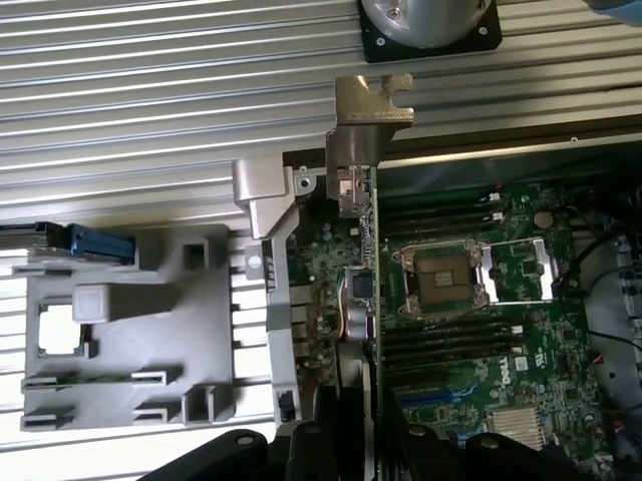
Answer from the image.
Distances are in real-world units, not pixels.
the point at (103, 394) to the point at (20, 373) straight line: 10.0 cm
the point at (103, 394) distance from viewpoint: 41.0 cm
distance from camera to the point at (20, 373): 42.3 cm
